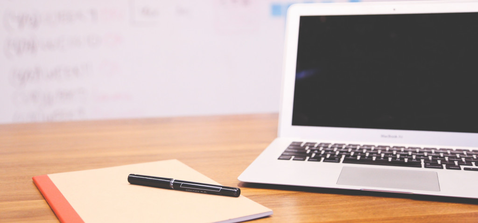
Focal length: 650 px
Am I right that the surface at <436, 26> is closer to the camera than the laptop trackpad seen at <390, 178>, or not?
no
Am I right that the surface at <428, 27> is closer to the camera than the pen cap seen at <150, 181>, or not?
no
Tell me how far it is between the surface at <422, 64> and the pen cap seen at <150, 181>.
approx 394 mm
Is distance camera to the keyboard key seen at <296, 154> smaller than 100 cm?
yes
